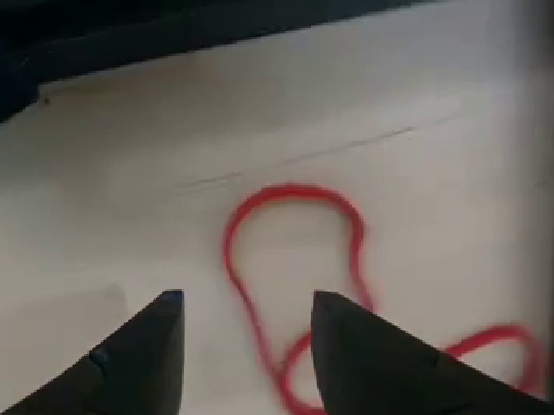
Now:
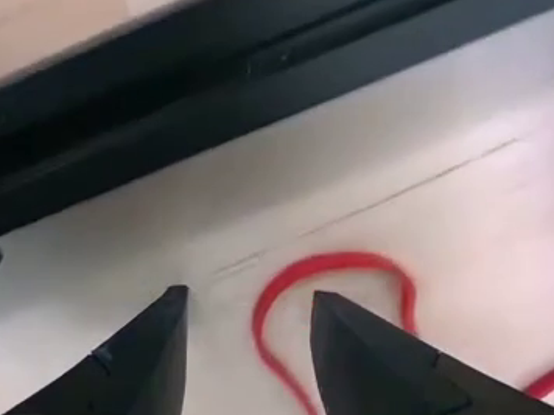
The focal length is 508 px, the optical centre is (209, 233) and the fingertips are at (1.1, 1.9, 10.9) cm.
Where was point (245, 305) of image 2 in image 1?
[218, 220]
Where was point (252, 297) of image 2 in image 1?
[226, 215]
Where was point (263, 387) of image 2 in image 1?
[223, 303]
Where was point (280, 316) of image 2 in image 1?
[246, 235]
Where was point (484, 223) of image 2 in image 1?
[426, 184]
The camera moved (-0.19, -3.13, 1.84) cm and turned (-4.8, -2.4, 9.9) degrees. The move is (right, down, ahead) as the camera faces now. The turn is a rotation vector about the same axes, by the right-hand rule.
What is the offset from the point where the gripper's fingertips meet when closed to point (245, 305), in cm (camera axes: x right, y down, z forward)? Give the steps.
Match in image 1: (218, 220)
Lens distortion: small
With the camera's turn undone = (218, 220) rotated by (4.8, 2.4, -9.9) degrees = (233, 174)
Parallax in y = 174 - 305 = -131 px
Pixels from centre = 174 - 233 = -59 px
Depth = (focal length · move down - pixels from centre · move ahead) / parallax = (508 · (-3.13) - (-59) · 1.84) / (-131) = (-1590.04 - (-108.56)) / (-131) = -1481.48 / (-131) = 11.3 cm
Right of the camera = (x - centre x) · depth / focal length = (245 - 209) · 11.3 / 508 = 0.8 cm
Down from the camera = (y - centre y) · depth / focal length = (305 - 233) · 11.3 / 508 = 1.6 cm
From the fingertips = (right, down, depth) - fingertips = (0.8, 1.6, 11.3) - (1.1, 1.9, 10.9) = (-0.3, -0.3, 0.4) cm
If I closed now, would that point be between the fingertips? yes
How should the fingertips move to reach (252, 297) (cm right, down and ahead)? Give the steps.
Match in image 1: (226, 215)
Lens distortion: small
With the camera's turn undone = (226, 215) rotated by (4.8, 2.4, -9.9) degrees = (240, 168)
Parallax in y = 168 - 297 = -129 px
Pixels from centre = 168 - 233 = -65 px
Depth = (focal length · move down - pixels from centre · move ahead) / parallax = (508 · (-3.13) - (-65) · 1.84) / (-129) = (-1590.04 - (-119.6)) / (-129) = -1470.44 / (-129) = 11.4 cm
Right of the camera = (x - centre x) · depth / focal length = (252 - 209) · 11.4 / 508 = 1.0 cm
Down from the camera = (y - centre y) · depth / focal length = (297 - 233) · 11.4 / 508 = 1.4 cm
From the fingertips = (right, down, depth) - fingertips = (1.0, 1.4, 11.4) - (1.1, 1.9, 10.9) = (-0.1, -0.5, 0.5) cm
If I closed now, would that point be between the fingertips? maybe
